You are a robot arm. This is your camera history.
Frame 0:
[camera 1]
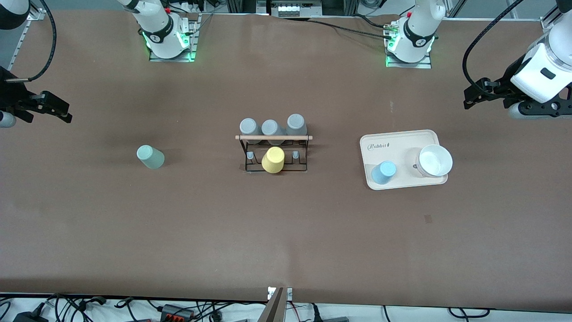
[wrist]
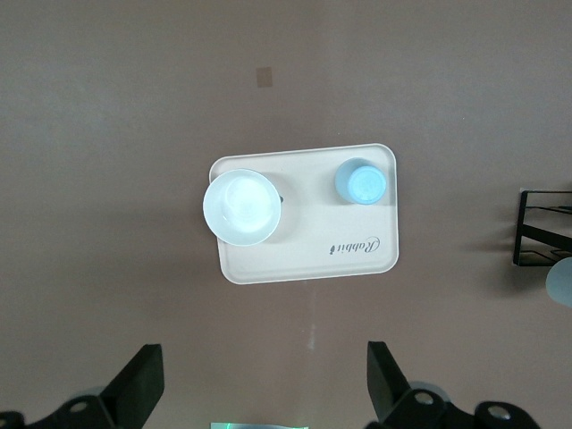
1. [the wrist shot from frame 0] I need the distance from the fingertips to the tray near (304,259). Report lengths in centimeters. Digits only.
44.0
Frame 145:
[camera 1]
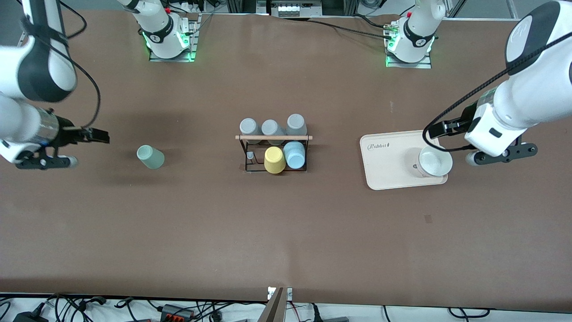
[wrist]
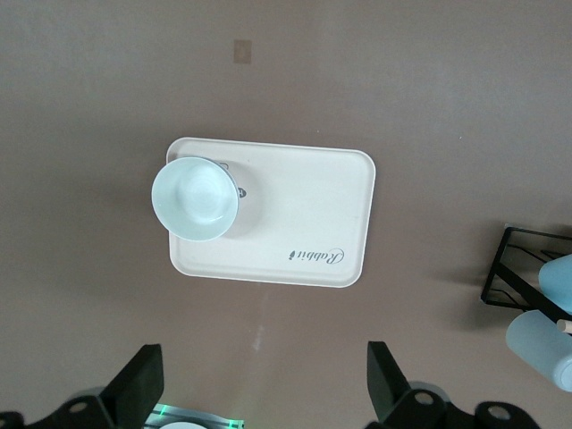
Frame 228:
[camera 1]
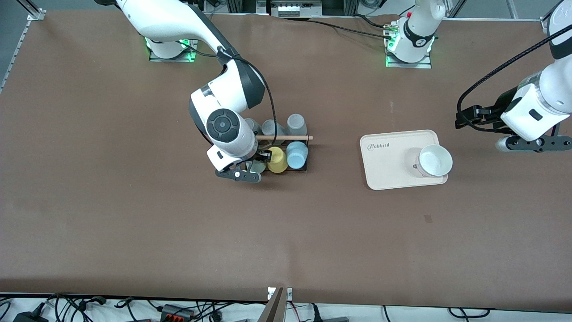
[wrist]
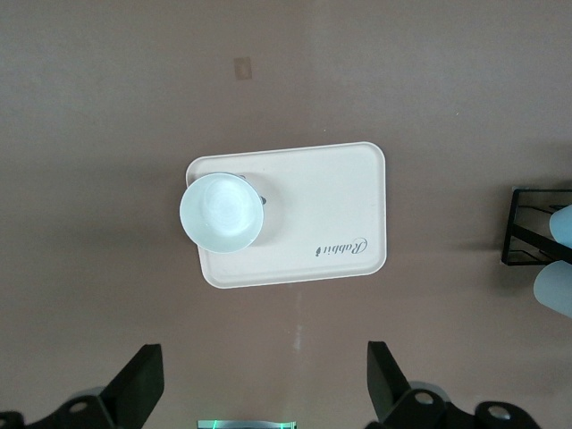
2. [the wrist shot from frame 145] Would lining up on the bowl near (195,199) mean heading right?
no
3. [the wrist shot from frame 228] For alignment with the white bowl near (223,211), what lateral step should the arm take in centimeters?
9.2 left
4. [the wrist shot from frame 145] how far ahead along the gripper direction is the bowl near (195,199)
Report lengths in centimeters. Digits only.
35.8
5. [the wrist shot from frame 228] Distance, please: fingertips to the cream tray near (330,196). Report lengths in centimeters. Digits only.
40.8
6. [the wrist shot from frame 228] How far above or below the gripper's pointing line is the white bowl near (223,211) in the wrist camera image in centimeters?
4.0 up
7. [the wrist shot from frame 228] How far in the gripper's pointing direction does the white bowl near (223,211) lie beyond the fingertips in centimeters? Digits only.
37.8
